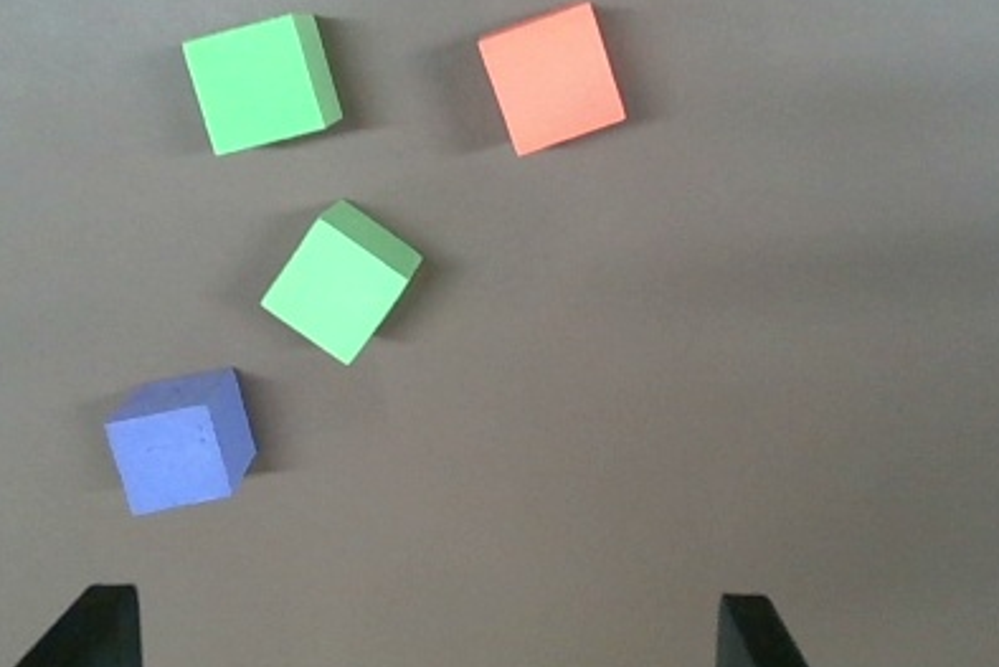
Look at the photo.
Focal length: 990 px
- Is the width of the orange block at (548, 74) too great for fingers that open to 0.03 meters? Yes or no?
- yes
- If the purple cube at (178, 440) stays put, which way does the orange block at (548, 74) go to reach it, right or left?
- left
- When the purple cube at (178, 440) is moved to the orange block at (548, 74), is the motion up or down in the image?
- up
